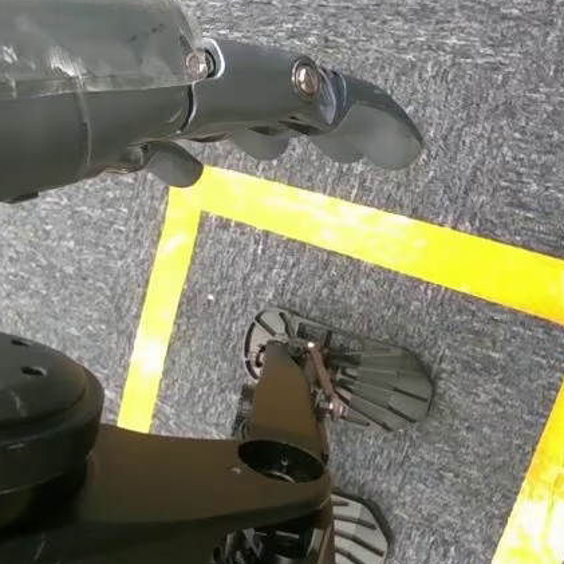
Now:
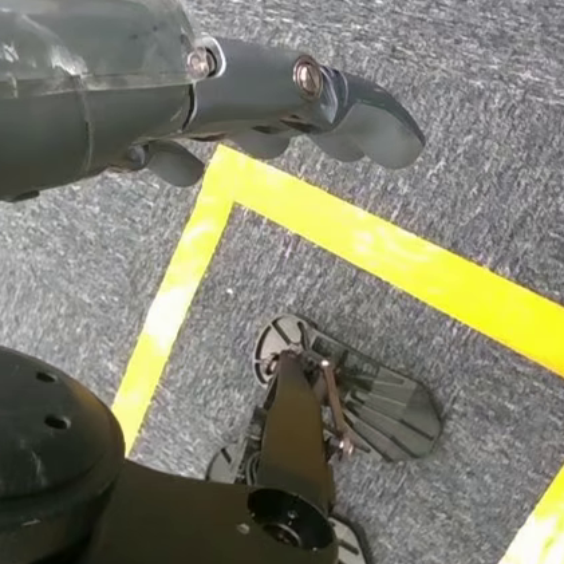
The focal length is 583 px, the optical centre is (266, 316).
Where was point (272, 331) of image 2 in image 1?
[257, 326]
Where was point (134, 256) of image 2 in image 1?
[114, 282]
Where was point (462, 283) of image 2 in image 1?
[428, 245]
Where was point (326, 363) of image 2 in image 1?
[311, 345]
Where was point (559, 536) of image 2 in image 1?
out of view
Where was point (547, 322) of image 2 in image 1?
[513, 266]
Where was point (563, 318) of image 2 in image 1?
[528, 260]
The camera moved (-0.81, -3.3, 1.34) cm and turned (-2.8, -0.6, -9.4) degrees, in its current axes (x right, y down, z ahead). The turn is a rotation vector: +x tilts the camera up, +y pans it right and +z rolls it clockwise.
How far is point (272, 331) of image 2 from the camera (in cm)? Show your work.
In image 1: (257, 326)
Lens distortion: small
With the camera's turn undone = (257, 326) rotated by (2.8, 0.6, 9.4) degrees = (264, 297)
Parallax in y = 297 - 331 = -34 px
Pixels from centre = 297 - 316 = -19 px
Depth = (focal length · move down - pixels from centre · move ahead) / parallax = (583 · (-3.3) - (-19) · 1.34) / (-34) = (-1923.9 - (-25.46)) / (-34) = -1898.44 / (-34) = 55.8 cm
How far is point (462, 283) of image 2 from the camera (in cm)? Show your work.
In image 1: (428, 245)
Lens distortion: small
With the camera's turn undone = (428, 245) rotated by (2.8, 0.6, 9.4) degrees = (447, 244)
Parallax in y = 244 - 283 = -39 px
Pixels from centre = 244 - 316 = -72 px
Depth = (focal length · move down - pixels from centre · move ahead) / parallax = (583 · (-3.3) - (-72) · 1.34) / (-39) = (-1923.9 - (-96.48)) / (-39) = -1827.42 / (-39) = 46.9 cm
